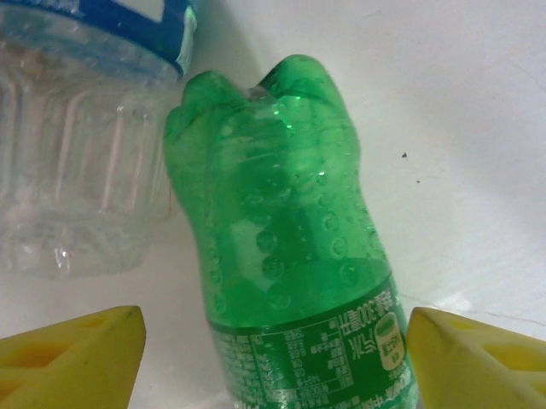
Measured in 3D, the distance from point (386,205) to point (252,221) is 6.9 cm.
For point (287,265) versus point (357,103), closer to the camera is point (287,265).
The picture puts point (386,205) at a depth of 13.4 cm.
The scene depth at point (503,241) is 12.8 cm.
The direct distance between point (357,103) and point (450,214) works out to 5.7 cm.
The camera is separated from point (450,214) by 13.1 cm.
